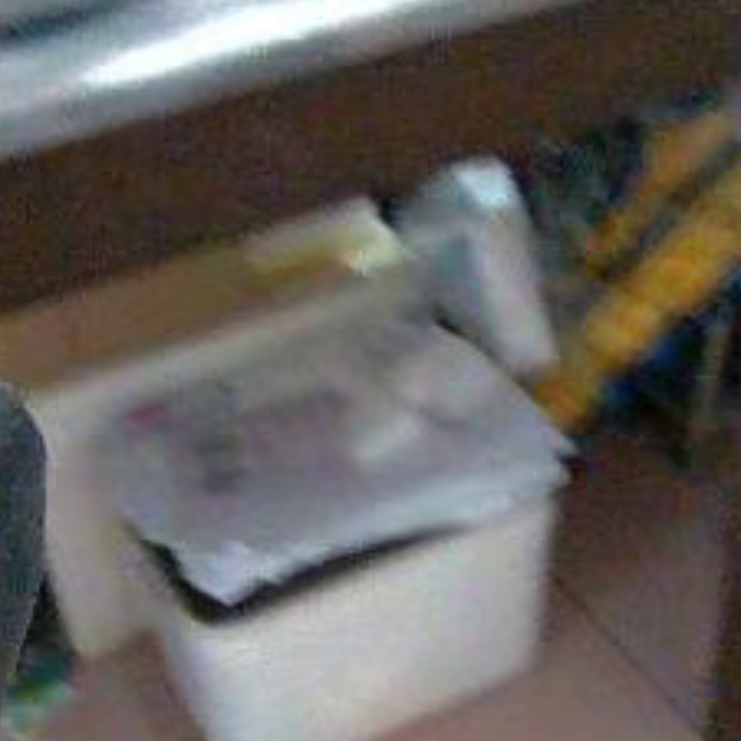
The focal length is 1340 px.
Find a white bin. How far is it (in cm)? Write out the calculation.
Position in the image: (291, 686)
Opposite edges: (171, 673), (540, 626)
Size in pixels = √((540 − 171)² + (673 − 626)²) = 372 px
Real size ≈ 30.7 cm
Distance = focal length × real size / size in pixels = 1340 × 30.7 / 372 = 110.6 cm
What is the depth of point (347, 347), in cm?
107.1
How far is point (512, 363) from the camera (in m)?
1.151
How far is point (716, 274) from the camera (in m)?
1.087
